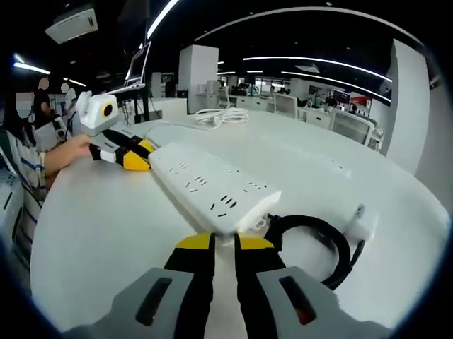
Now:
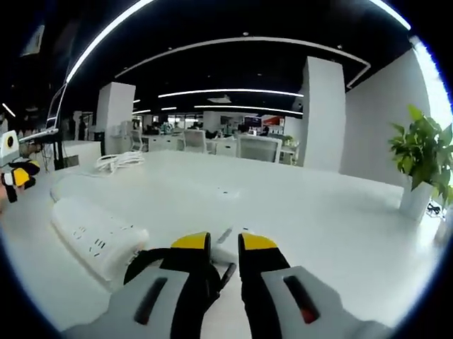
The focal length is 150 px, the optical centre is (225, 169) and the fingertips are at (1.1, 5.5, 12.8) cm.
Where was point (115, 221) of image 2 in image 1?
[244, 176]
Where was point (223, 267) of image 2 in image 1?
[353, 243]
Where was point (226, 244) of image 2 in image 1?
[363, 220]
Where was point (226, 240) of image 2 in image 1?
[363, 216]
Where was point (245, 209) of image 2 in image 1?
[358, 189]
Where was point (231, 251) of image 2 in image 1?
[367, 228]
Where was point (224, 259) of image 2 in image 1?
[359, 235]
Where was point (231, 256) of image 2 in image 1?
[367, 233]
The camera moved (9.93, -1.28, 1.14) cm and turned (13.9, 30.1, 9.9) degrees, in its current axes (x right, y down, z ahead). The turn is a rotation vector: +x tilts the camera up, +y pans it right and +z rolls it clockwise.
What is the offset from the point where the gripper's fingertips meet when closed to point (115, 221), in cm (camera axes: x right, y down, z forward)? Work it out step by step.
In image 1: (244, 176)
Lens distortion: too large to triangulate
Depth by eye: about 15.2 cm
Right of the camera: about -14.9 cm
Down from the camera: about 7.1 cm
Offset = (right, down, depth) - fingertips = (-14.9, 7.1, 15.2) - (1.1, 5.5, 12.8) = (-16.0, 1.6, 2.4) cm
Between the fingers? no
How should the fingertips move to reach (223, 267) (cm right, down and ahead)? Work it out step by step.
In image 1: (353, 243)
Lens distortion: too large to triangulate
Depth by eye: about 13.8 cm
Right of the camera: about -0.2 cm
Down from the camera: about 10.8 cm
Offset = (right, down, depth) - fingertips = (-0.2, 10.8, 13.8) - (1.1, 5.5, 12.8) = (-1.3, 5.3, 1.0) cm
Between the fingers? no
